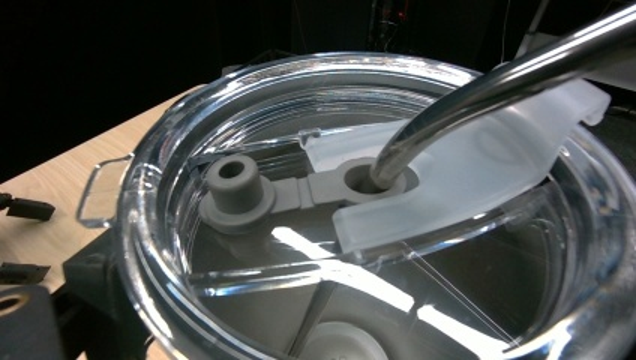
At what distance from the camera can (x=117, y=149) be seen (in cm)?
51.2

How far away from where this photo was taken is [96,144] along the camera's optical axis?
20.44 inches

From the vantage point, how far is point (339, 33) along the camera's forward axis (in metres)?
1.610

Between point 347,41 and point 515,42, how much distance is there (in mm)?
843

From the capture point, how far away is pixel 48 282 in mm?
354

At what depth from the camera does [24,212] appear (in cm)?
39.4

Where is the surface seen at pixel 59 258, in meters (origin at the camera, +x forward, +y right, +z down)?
(0.376, -0.300, 0.092)

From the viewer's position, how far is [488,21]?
1.511 metres

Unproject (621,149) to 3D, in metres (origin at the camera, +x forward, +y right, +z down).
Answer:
(1.605, 1.507, -0.150)

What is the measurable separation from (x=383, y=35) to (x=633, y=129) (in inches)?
55.80

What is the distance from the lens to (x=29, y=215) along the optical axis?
1.306 ft

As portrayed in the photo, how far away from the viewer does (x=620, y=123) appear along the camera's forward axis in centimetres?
175.3

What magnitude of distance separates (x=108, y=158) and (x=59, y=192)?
7.9 cm

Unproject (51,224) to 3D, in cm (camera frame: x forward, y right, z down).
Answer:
(41.1, -33.8, 5.7)

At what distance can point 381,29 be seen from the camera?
1.825 m

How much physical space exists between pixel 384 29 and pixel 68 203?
1795 mm
